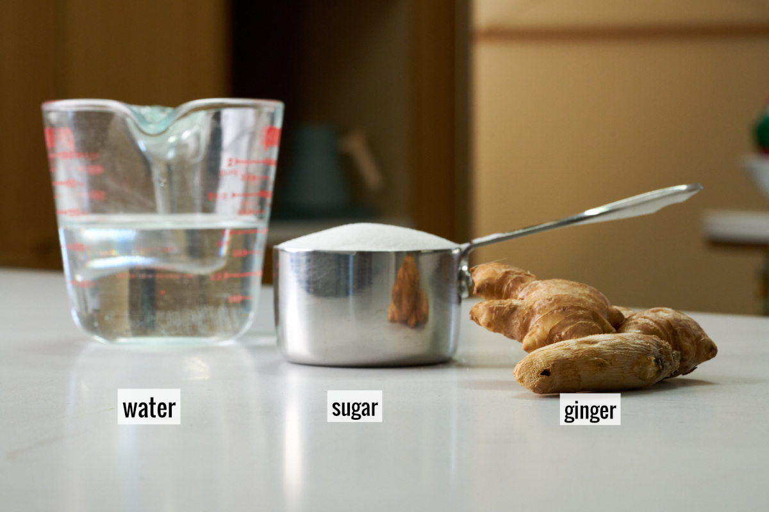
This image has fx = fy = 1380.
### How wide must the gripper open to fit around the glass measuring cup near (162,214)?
11.7 centimeters.

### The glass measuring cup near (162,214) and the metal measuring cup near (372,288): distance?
13.0 centimeters.

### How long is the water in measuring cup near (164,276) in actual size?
9.6 centimeters.

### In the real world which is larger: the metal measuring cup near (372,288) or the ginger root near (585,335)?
The metal measuring cup.

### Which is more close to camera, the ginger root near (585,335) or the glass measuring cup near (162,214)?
The ginger root.

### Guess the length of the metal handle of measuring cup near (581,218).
11.1 centimeters.

